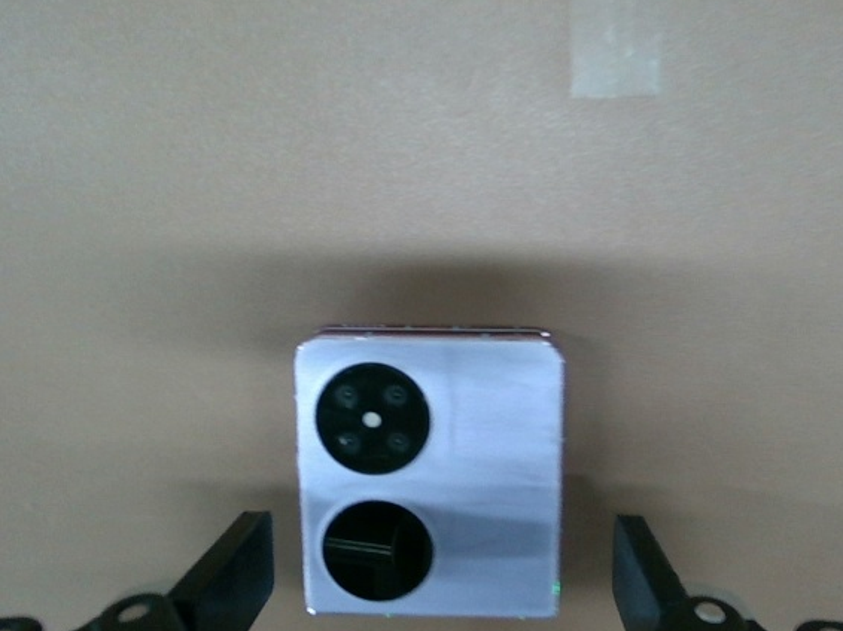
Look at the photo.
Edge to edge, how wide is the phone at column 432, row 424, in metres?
0.072m
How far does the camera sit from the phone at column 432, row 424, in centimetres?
15.6cm
